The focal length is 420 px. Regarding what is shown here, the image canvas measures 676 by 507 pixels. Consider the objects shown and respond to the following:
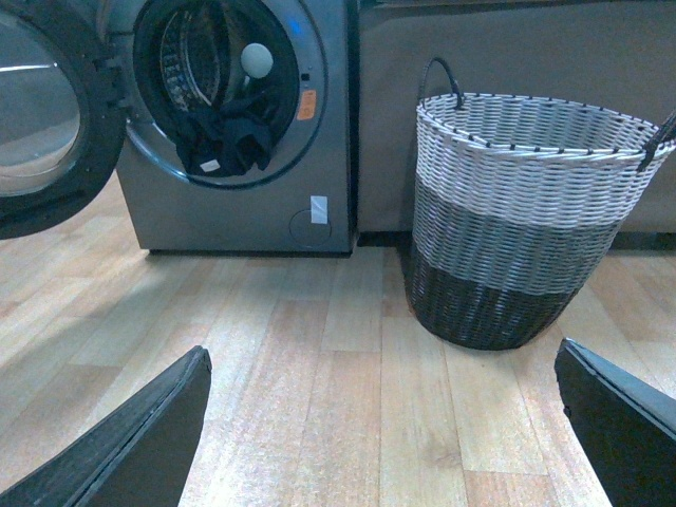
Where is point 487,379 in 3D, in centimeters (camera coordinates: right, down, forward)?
(28.8, 23.4, 80.9)

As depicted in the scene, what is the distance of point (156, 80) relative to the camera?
948 mm

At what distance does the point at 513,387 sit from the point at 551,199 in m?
0.36

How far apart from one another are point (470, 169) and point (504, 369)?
1.328 ft

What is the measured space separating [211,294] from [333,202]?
38.8 cm

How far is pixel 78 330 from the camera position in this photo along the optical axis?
968mm

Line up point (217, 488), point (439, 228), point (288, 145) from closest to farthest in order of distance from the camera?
point (217, 488)
point (439, 228)
point (288, 145)

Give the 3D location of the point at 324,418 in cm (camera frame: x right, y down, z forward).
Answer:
(-2.4, 28.1, 73.6)

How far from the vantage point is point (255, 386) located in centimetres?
80.8

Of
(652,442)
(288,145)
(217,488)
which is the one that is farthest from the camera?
(288,145)

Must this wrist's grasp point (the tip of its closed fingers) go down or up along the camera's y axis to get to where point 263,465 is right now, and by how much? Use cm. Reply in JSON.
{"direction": "down", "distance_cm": 30.2}

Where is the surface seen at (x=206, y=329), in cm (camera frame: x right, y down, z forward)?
(-30.1, 16.1, 95.9)

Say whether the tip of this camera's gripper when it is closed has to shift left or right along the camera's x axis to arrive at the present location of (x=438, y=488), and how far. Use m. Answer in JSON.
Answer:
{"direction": "right", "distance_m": 0.141}

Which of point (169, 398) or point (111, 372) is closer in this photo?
point (169, 398)

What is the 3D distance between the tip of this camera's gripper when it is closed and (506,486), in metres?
0.65

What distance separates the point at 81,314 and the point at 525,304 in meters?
1.00

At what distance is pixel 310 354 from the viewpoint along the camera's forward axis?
88.2 cm

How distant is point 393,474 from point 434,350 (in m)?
0.30

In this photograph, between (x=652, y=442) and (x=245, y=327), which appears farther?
(x=245, y=327)

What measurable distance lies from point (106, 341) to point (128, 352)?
75 millimetres

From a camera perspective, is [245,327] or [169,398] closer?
[169,398]

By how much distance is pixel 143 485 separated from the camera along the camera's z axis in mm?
75

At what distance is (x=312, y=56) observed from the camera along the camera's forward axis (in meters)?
0.90

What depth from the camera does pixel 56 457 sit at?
0.224ft

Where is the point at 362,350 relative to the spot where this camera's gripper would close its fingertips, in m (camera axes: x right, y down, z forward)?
(0.044, 0.171, 0.791)

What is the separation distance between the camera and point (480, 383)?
0.80m

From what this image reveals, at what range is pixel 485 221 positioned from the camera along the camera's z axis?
28.55 inches
